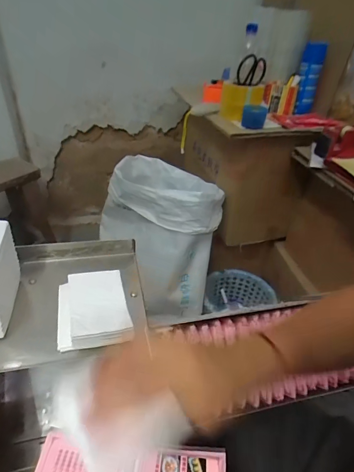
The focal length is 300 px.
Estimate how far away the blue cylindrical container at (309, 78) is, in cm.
90.2
